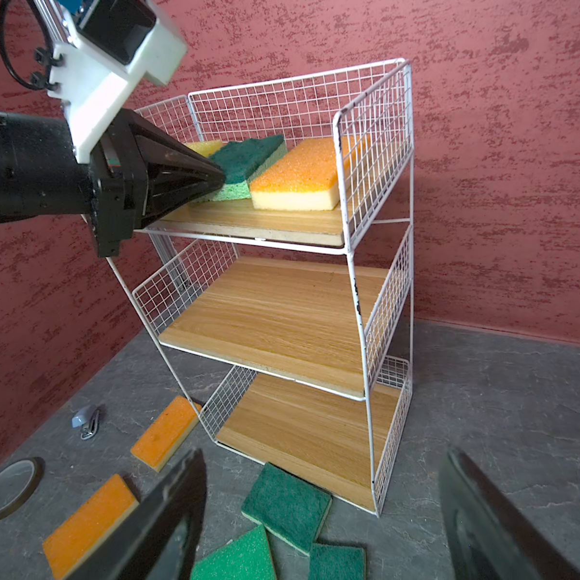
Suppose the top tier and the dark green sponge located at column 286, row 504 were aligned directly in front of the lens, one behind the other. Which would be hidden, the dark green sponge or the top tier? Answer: The dark green sponge
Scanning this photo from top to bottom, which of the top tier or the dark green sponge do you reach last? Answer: The dark green sponge
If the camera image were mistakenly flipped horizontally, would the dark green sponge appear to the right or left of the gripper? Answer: Right
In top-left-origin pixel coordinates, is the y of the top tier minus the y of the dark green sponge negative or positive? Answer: Negative
